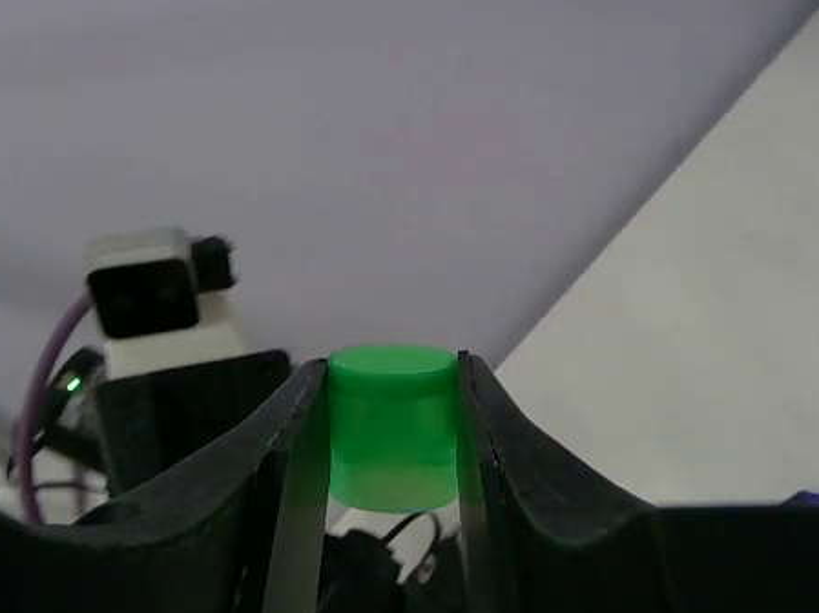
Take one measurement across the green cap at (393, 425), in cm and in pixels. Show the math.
True size: about 3.2 cm
Edges: (393, 345), (393, 511)
Size in pixels = 511 - 345 = 166 px
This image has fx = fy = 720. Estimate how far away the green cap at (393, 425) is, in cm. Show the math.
Depth = focal length * true size / size in pixels = 720 * 3.2 / 166 = 13.9 cm
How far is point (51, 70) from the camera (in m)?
0.628
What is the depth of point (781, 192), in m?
0.555
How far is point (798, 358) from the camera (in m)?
0.453
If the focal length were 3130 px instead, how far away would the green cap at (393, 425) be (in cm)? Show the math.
Depth = focal length * true size / size in pixels = 3130 * 3.2 / 166 = 60.3 cm
